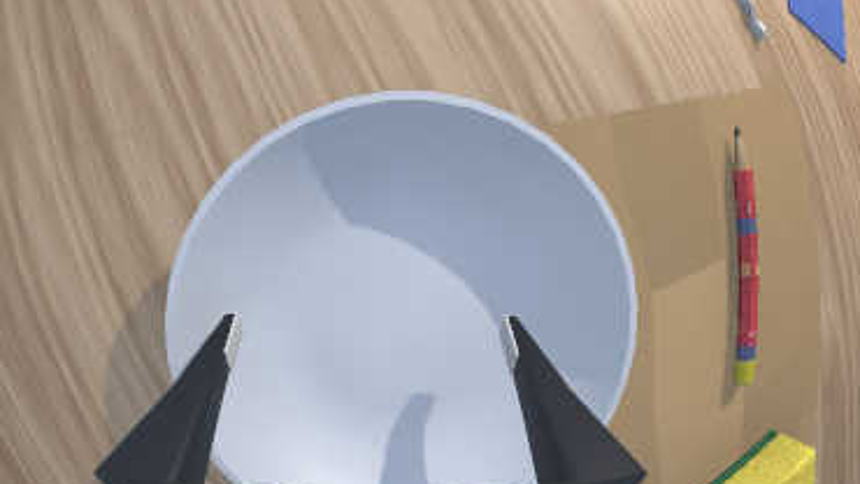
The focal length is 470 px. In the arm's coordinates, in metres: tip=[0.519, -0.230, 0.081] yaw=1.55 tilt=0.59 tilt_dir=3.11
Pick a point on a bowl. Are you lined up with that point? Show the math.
Bowl: at (398, 296)
Where the gripper would land: (370, 314)
Offset right in the picture ≈ 0.010 m
Offset up in the picture ≈ 0.006 m
Picture right, in the arm's axes = (cos(yaw), sin(yaw)) = (cos(1.55), sin(1.55)) = (0.021, 1.000)
Picture up, in the arm's axes = (-sin(yaw), cos(yaw)) = (-1.000, 0.021)
Move = offset right × picture right + offset up × picture up = 0.010 × (0.021, 1.000) + 0.006 × (-1.000, 0.021) = (-0.006, 0.010) m
New position = tip + move = (0.519, -0.230) + (-0.006, 0.010) = (0.513, -0.220) m
Distance to move = √((-0.006)² + 0.010²) = 0.012 m
Lined up (within 0.02 m)? 0.012 < 0.02, so yes
